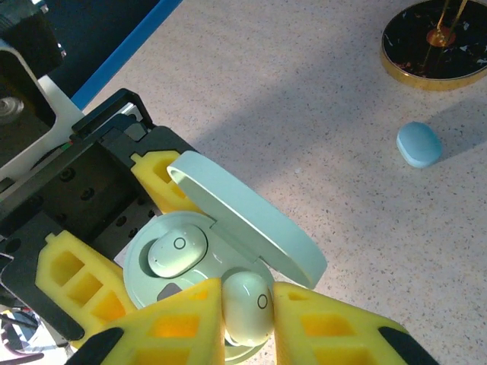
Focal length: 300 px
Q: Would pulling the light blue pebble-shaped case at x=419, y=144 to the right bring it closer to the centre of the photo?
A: no
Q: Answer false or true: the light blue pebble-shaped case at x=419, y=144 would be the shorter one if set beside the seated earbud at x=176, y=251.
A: false
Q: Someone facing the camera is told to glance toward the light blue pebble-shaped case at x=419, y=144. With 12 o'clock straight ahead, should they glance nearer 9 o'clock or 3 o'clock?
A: 9 o'clock
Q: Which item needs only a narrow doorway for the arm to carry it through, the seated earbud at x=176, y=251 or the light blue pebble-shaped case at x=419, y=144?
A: the seated earbud
